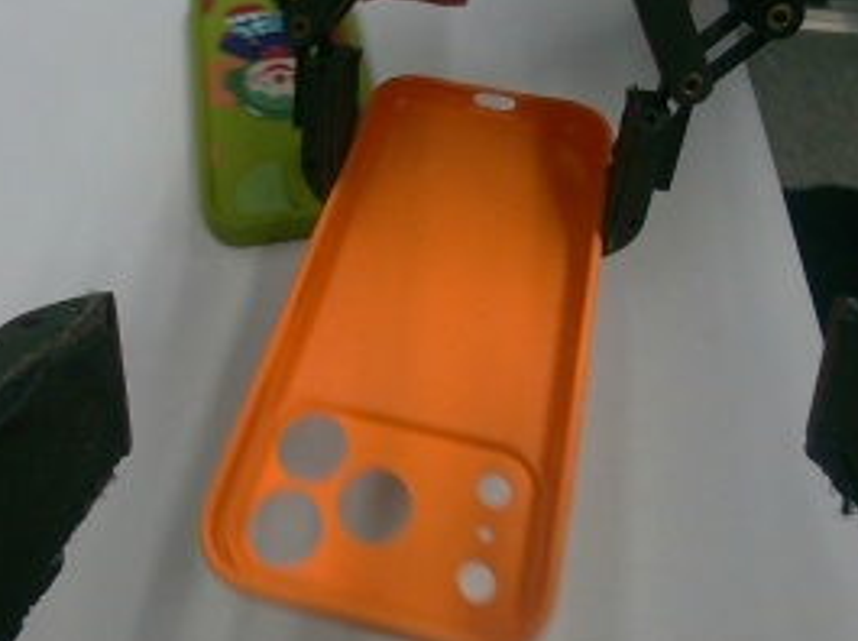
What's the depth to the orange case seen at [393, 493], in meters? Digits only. 0.153
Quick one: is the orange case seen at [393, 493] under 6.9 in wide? yes
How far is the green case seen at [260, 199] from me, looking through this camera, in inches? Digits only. 10.7
